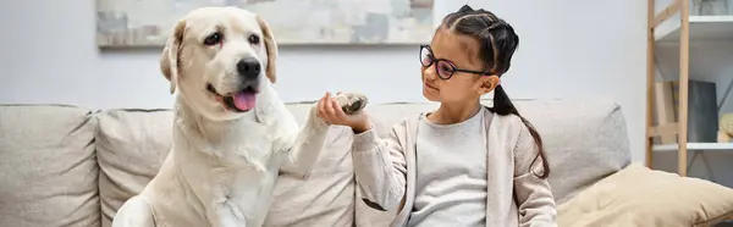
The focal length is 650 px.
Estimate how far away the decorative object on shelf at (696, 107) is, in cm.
193.3
